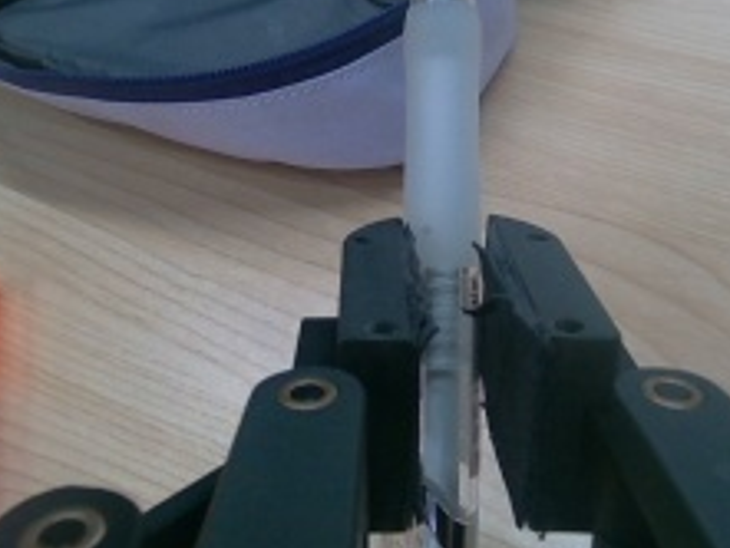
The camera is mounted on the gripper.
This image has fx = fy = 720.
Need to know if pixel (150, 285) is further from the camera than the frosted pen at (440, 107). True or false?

true

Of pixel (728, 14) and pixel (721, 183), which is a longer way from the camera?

pixel (728, 14)

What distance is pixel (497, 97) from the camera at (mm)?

225 mm

